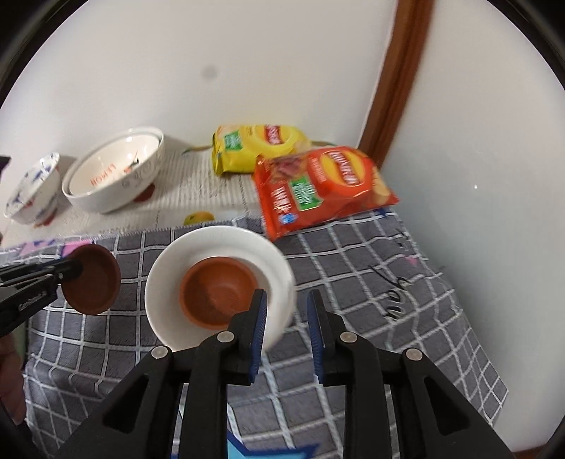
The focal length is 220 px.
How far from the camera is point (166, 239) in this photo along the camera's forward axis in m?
0.235

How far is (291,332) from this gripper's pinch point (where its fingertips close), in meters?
0.086

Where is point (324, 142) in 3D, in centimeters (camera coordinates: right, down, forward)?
(8.7, -23.0, 46.6)

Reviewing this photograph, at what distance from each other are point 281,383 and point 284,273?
9.5 cm

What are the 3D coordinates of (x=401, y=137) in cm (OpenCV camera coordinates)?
(25.9, -23.4, 40.2)

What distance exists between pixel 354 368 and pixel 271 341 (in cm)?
9.1

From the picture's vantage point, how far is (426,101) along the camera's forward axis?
0.992ft

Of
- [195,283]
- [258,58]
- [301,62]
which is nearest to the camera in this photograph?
[195,283]

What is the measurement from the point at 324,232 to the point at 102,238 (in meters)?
0.308

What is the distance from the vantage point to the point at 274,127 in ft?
1.120

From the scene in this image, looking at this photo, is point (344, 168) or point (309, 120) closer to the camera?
point (344, 168)

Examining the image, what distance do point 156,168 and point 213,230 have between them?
175 mm

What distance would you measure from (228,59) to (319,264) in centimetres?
37.2

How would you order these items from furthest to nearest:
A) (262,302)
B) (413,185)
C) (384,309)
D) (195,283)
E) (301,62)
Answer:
(413,185)
(301,62)
(384,309)
(195,283)
(262,302)

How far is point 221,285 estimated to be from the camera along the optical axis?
19.2 cm

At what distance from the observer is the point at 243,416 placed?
0.141 m

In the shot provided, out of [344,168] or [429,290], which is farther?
[344,168]

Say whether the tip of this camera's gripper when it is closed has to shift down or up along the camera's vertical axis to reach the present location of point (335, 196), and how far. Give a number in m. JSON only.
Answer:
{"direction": "up", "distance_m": 0.090}

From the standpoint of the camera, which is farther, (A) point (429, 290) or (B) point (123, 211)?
(B) point (123, 211)

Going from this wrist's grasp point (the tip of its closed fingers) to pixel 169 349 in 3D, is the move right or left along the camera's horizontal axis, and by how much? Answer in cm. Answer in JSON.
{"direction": "left", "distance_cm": 4.6}

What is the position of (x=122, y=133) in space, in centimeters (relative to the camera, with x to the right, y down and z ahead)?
(-31.7, -20.6, 28.8)

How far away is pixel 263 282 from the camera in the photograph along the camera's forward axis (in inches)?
7.62

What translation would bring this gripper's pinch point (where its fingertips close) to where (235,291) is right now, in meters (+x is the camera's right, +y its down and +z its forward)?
(-0.048, 0.010, 0.063)

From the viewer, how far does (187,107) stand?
0.318m

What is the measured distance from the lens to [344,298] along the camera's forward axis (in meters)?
0.223

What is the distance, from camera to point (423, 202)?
39.1 cm

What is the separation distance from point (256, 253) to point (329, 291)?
0.296 feet
